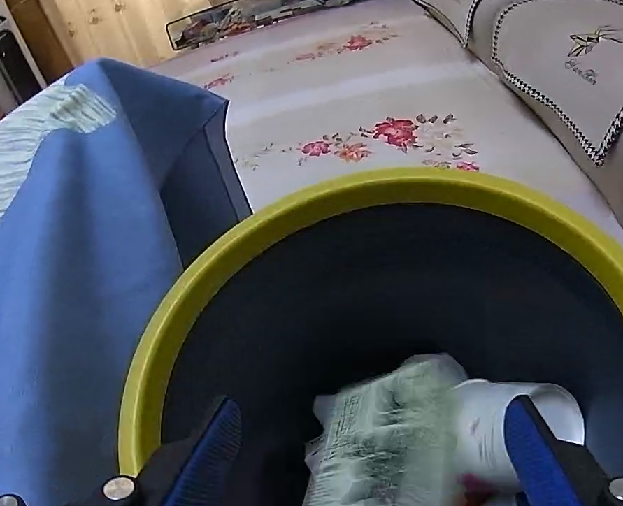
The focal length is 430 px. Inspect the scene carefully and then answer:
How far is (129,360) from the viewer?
0.192 m

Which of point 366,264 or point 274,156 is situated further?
point 274,156

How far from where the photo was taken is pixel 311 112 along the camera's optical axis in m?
1.210

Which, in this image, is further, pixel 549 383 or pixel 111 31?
pixel 111 31

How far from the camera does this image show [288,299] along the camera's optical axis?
0.232m

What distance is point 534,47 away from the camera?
81.1 cm

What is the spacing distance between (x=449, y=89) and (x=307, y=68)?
55.6 centimetres

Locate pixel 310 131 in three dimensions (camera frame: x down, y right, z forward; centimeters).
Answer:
(-33.1, -0.7, 113.9)

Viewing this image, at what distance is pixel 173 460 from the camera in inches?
3.12

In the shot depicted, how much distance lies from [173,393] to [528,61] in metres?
1.006

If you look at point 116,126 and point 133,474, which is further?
point 116,126

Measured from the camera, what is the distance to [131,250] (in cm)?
24.4

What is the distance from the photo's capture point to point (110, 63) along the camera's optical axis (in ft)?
1.047

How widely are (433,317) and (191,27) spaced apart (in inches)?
95.97

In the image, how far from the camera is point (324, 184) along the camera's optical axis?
0.216 m

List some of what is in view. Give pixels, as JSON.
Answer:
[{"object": "pale green tea box", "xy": [375, 486]}]

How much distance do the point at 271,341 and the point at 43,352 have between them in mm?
125

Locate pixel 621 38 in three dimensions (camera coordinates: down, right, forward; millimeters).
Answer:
(-467, 610, 632)
